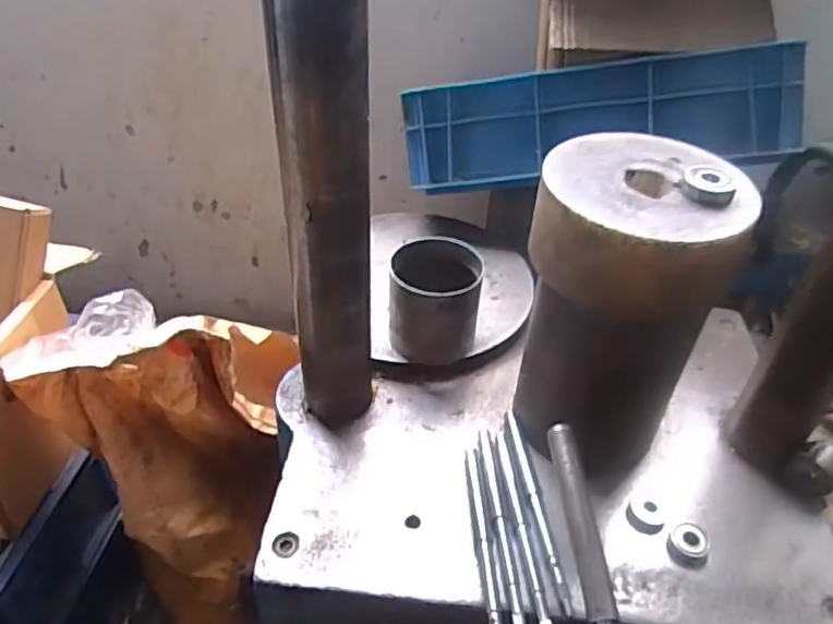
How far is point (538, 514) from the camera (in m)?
0.54
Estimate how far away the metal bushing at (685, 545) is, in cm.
52.6
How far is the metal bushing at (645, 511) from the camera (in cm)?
54.3
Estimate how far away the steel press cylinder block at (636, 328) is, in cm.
53.7
